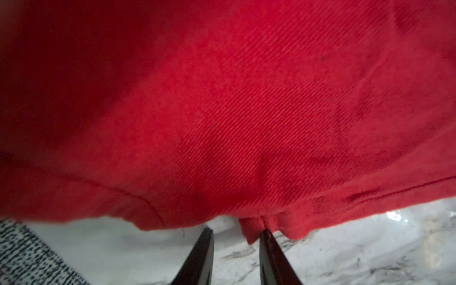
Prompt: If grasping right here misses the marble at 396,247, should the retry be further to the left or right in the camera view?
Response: Right

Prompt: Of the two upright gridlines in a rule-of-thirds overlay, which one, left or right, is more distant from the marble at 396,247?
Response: Left

